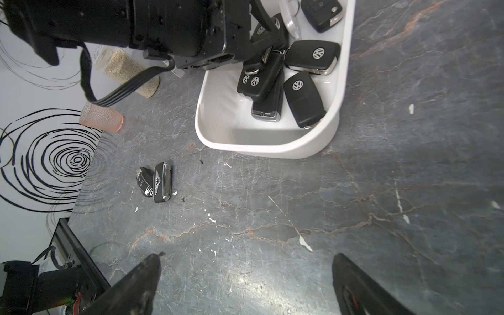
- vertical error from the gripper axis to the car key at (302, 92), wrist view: up 59 mm
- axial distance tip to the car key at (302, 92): 150 mm
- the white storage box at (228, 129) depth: 249 mm
